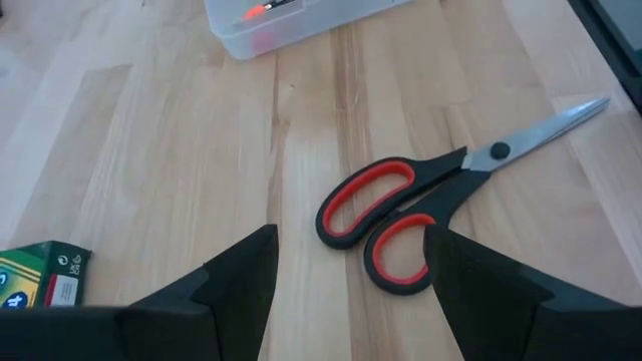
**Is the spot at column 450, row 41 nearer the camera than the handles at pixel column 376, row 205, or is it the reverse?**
the handles at pixel column 376, row 205

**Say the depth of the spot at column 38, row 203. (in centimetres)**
23.8 centimetres

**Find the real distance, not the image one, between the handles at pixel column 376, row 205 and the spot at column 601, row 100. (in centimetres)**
15.6 centimetres

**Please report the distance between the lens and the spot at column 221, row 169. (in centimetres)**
22.4 centimetres

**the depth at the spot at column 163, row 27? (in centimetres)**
31.8 centimetres

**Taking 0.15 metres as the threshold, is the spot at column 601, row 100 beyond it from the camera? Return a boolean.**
true

